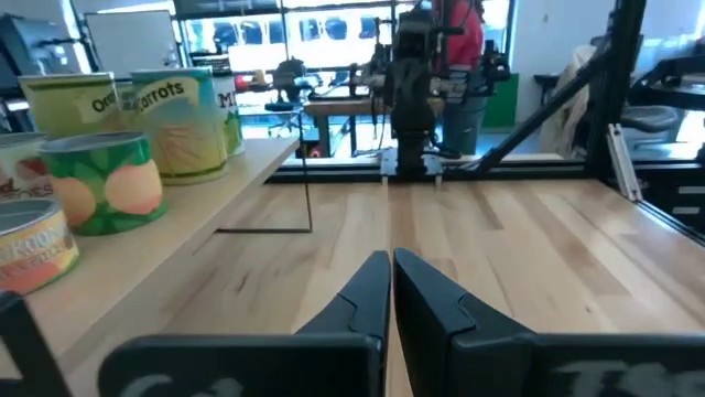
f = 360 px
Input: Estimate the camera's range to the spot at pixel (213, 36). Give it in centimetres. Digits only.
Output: 385.4
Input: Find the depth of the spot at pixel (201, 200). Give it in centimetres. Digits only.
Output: 28.8
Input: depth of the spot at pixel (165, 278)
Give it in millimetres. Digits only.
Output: 202
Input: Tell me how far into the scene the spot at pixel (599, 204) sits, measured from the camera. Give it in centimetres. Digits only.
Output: 59.9
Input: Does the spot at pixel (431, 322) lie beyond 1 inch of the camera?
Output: yep
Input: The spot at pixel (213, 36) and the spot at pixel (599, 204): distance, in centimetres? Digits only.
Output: 420.7
